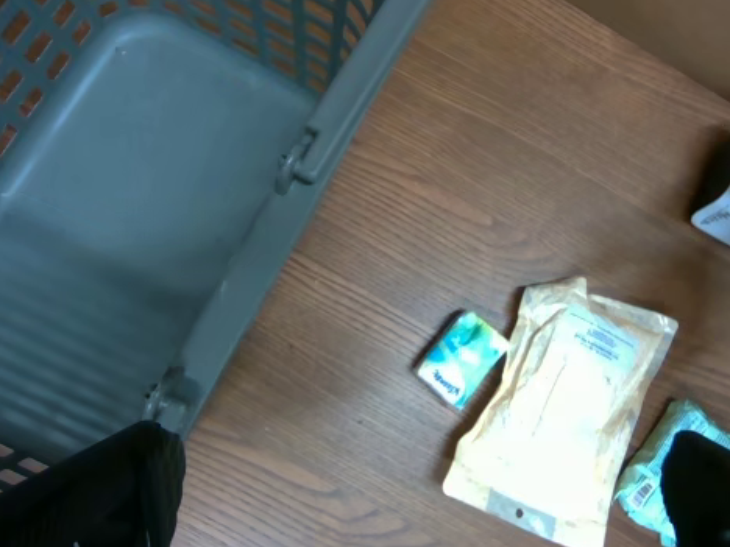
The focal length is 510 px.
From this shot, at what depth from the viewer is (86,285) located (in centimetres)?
42.9

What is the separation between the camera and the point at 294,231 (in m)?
0.195

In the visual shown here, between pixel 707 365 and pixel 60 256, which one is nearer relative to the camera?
pixel 60 256

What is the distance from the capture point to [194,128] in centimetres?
44.9

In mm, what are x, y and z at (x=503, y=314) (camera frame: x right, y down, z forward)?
(131, 38, 469)

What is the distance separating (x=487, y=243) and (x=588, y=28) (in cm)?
26.3

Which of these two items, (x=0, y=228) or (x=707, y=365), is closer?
(x=0, y=228)

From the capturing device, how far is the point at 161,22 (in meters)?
0.447

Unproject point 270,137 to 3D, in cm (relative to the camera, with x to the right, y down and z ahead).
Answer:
(-8.1, -11.9, 45.3)

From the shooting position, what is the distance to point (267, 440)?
0.446 metres

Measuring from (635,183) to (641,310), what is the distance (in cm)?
13.3

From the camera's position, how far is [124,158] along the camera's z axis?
0.442 meters

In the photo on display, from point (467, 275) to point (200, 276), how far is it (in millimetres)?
235

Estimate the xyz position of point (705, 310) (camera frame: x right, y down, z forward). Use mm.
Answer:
(344, 38, 477)

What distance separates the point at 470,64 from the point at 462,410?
0.339 metres

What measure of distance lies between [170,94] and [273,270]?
32.5 centimetres

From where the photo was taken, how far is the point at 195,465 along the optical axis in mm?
442

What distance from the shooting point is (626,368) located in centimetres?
43.2

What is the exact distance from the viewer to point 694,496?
0.080 metres

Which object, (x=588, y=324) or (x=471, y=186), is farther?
(x=471, y=186)

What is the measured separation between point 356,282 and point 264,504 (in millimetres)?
205
